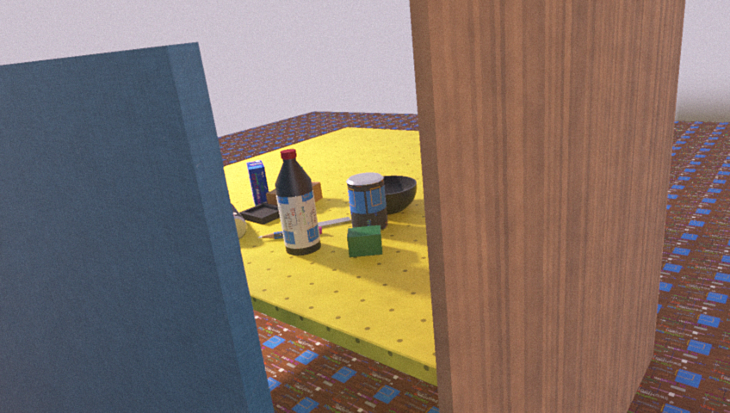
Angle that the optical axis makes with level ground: 19 deg
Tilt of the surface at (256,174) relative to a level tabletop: 90 deg
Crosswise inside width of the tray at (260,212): 6 cm
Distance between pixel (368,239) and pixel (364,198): 11 cm
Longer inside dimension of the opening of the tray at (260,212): 7 cm
